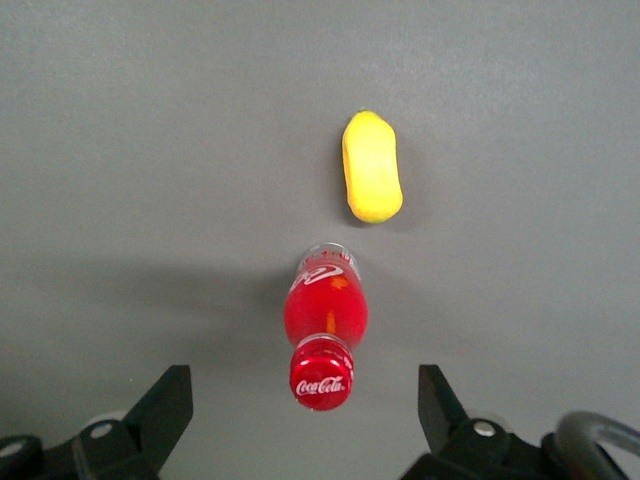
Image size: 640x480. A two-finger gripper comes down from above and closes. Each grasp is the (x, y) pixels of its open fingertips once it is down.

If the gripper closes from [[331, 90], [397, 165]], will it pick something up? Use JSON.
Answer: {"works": false, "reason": "finger_hits_object"}

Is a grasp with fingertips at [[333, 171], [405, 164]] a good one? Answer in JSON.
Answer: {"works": true}

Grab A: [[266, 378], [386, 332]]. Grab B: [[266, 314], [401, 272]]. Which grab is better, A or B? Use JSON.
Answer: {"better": "A", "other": "slips"}

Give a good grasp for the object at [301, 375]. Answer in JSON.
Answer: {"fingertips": [[254, 360], [385, 318]]}

